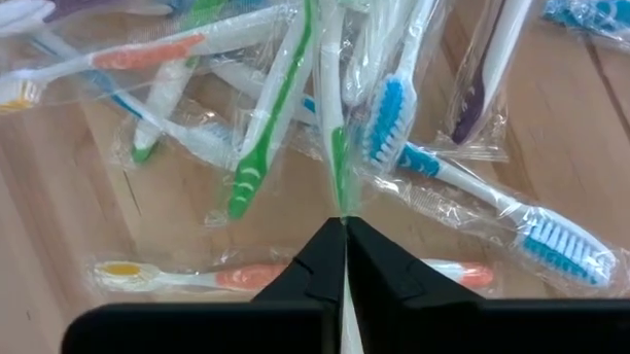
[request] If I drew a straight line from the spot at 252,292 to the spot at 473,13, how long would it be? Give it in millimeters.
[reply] 148
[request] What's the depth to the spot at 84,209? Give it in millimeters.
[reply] 188
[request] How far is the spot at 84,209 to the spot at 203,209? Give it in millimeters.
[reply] 78
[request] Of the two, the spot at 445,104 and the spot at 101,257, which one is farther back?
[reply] spot at 101,257
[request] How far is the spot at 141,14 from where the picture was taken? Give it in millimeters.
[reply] 154
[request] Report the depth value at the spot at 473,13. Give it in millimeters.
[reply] 117
